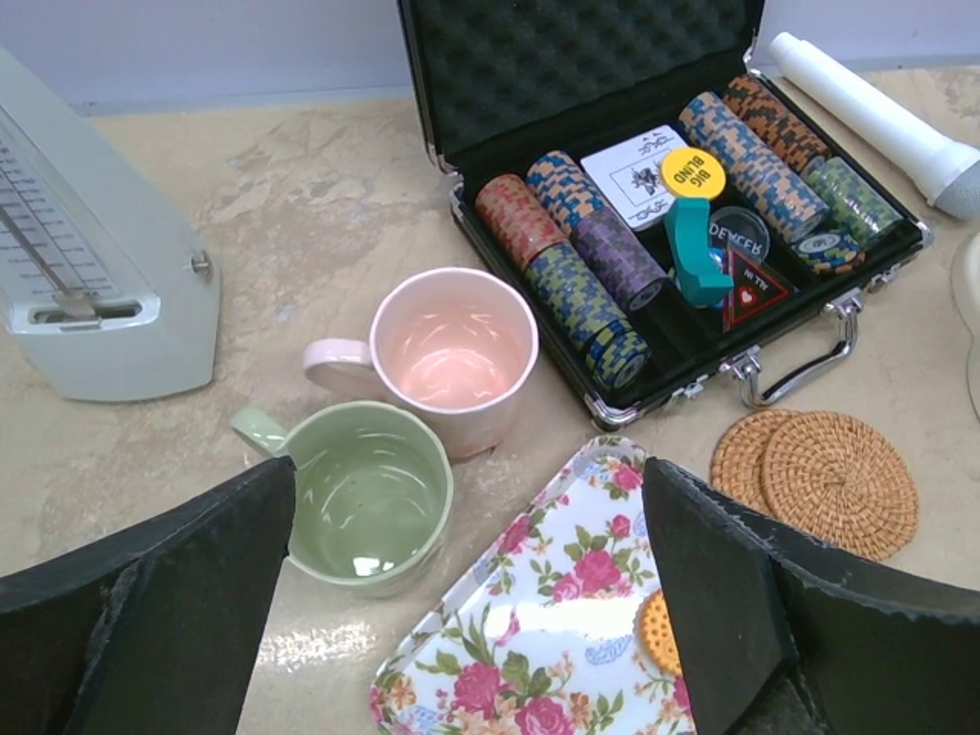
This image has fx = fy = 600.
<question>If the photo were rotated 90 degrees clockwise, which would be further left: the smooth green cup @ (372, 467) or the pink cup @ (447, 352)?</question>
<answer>The smooth green cup.</answer>
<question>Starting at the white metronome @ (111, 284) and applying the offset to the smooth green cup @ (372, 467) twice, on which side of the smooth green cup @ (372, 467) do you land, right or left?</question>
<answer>Right.</answer>
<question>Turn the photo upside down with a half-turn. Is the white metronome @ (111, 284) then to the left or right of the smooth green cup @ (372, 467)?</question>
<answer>Right.</answer>
